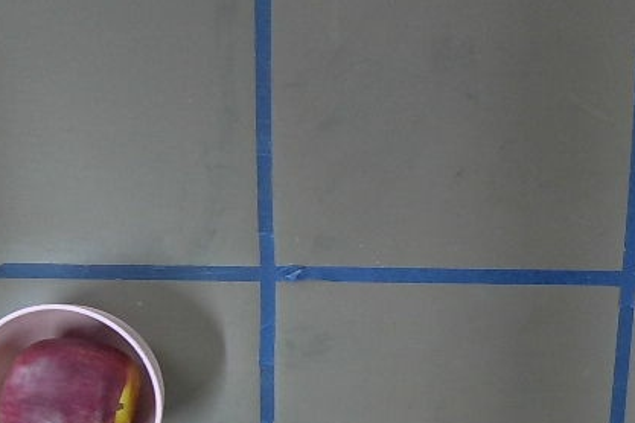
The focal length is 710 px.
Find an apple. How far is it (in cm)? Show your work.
Position in the image: (67, 399)
Endpoints: (4, 383), (132, 416)
Span in the image = √((132 - 4)² + (416 - 383)²) = 132 px
Actual span ≈ 7.5 cm
Distance from the camera = focal length × actual span / span in the image = 710 × 7.5 / 132 = 40.3 cm
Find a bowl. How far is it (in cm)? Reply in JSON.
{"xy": [34, 323], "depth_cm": 44.9}
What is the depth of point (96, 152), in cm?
44.7
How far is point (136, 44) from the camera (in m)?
0.43
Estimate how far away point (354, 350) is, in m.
0.47
